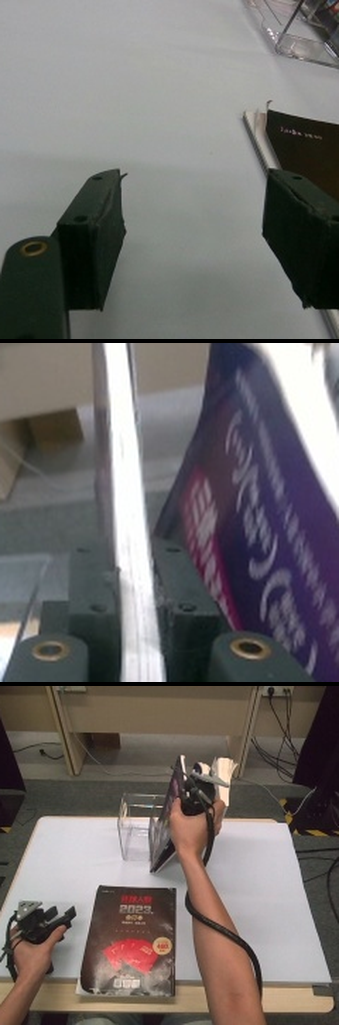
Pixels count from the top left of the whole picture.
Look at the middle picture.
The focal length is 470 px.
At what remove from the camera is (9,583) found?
29.1 centimetres

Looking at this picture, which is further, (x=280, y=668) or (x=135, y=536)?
(x=135, y=536)

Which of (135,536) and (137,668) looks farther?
(135,536)

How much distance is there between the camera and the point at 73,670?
6.2 centimetres

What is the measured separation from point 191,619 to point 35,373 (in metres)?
1.45

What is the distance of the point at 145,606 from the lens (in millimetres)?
87

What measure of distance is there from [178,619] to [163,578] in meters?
0.01

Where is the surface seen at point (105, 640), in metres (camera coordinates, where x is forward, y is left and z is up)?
(0.077, 0.011, -0.022)

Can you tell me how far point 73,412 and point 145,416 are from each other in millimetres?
347

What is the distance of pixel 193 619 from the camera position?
0.255 feet

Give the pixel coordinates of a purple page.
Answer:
[282,552]

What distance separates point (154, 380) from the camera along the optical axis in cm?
142.9

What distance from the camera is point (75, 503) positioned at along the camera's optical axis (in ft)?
5.33

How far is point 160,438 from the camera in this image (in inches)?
75.17

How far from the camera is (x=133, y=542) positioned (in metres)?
0.10

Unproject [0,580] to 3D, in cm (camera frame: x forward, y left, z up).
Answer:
(29.1, 11.1, -4.5)
